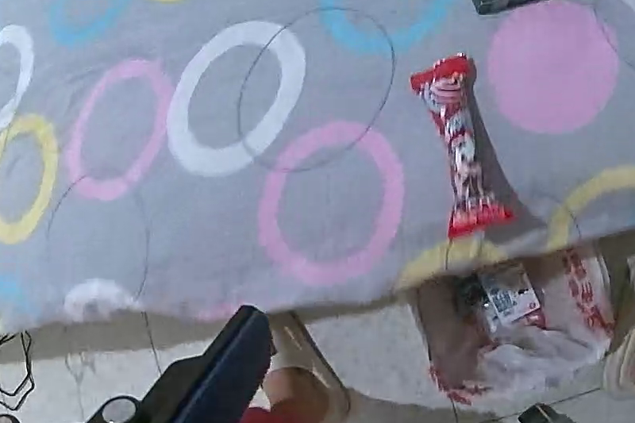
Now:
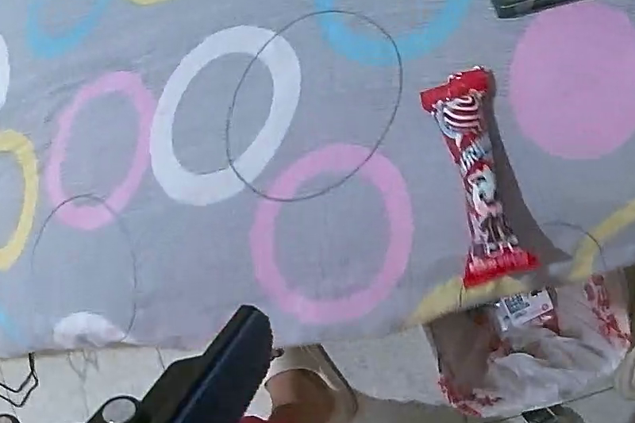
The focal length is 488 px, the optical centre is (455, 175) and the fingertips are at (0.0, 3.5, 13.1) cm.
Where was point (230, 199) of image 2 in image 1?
[240, 171]
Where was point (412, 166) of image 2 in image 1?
[402, 139]
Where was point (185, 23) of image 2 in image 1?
[201, 18]
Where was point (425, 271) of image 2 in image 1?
[415, 232]
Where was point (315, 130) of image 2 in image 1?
[318, 110]
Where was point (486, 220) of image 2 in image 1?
[466, 179]
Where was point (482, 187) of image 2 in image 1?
[464, 151]
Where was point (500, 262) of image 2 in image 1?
[479, 217]
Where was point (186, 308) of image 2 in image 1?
[195, 273]
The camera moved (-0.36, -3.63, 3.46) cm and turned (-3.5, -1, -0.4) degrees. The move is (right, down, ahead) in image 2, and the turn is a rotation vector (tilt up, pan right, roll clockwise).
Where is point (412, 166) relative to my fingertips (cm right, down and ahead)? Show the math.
Same point in image 1: (402, 139)
Lens distortion: small
With the camera's turn undone = (402, 139) rotated by (3.5, 1, 0.4) degrees = (411, 109)
Parallax in y = 109 - 166 = -57 px
Pixels from centre = 109 - 175 = -66 px
Depth = (focal length × move down - pixels from centre × move ahead) / parallax = (488 × (-3.63) - (-66) × 3.46) / (-57) = (-1771.44 - (-228.36)) / (-57) = -1543.08 / (-57) = 27.1 cm
Right of the camera = (x - centre x) × depth / focal length = (412 - 455) × 27.1 / 488 = -2.4 cm
Down from the camera = (y - centre y) × depth / focal length = (166 - 175) × 27.1 / 488 = -0.5 cm
From the fingertips = (right, down, depth) - fingertips = (-2.4, -0.5, 27.1) - (0.0, 3.5, 13.1) = (-2.4, -4.0, 14.0) cm
Between the fingers? no
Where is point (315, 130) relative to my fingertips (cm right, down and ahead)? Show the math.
Same point in image 1: (318, 110)
Lens distortion: small
With the camera's turn undone = (318, 110) rotated by (3.5, 1, 0.4) degrees = (326, 79)
Parallax in y = 79 - 130 = -51 px
Pixels from centre = 79 - 175 = -96 px
Depth = (focal length × move down - pixels from centre × move ahead) / parallax = (488 × (-3.63) - (-96) × 3.46) / (-51) = (-1771.44 - (-332.16)) / (-51) = -1439.28 / (-51) = 28.2 cm
Right of the camera ≈ -8.4 cm
Down from the camera ≈ -2.7 cm
From the fingertips = (right, down, depth) - fingertips = (-8.4, -2.7, 28.2) - (0.0, 3.5, 13.1) = (-8.4, -6.2, 15.1) cm
Between the fingers? no
